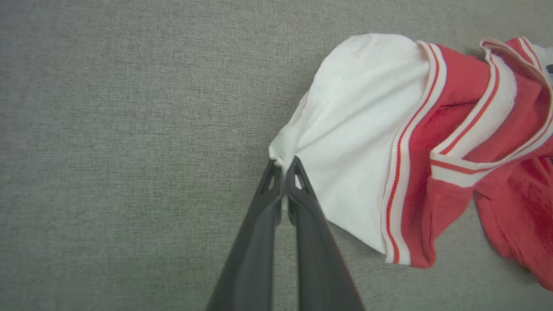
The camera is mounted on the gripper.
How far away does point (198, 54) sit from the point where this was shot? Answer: 13.6 cm, roughly.
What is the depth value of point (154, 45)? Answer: 13.1 cm or so.
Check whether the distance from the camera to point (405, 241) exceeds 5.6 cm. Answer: yep
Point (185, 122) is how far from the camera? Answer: Depth: 12.8 cm.
